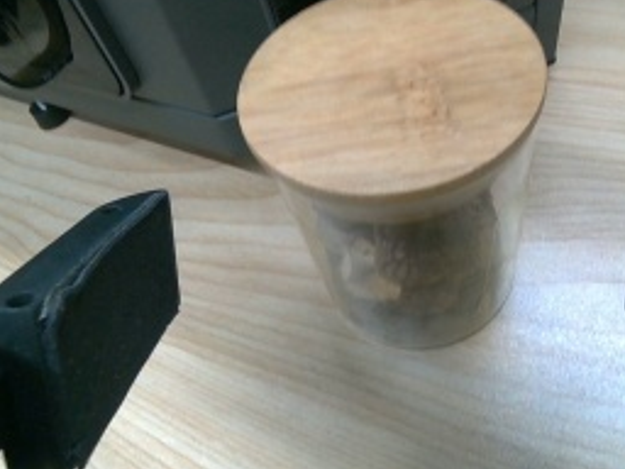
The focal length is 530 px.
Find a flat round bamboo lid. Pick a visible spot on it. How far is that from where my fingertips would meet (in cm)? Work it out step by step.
Where the fingertips would meet: at (397, 209), depth ≈ 11.2 cm
Flat round bamboo lid: at (394, 86), depth ≈ 11.3 cm
Ahead = object depth − fingertip depth = 11.3 − 11.2 = 0.1 cm
Right of the fingertips ≈ -0.1 cm
Down from the fingertips ≈ -2.6 cm
Straight-line distance = √(ahead² + right² + down²) = √(0.1² + (-0.1)² + (-2.6)²) = 2.6 cm
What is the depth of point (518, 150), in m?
0.102
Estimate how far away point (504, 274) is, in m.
0.155
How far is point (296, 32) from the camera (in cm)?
13.0
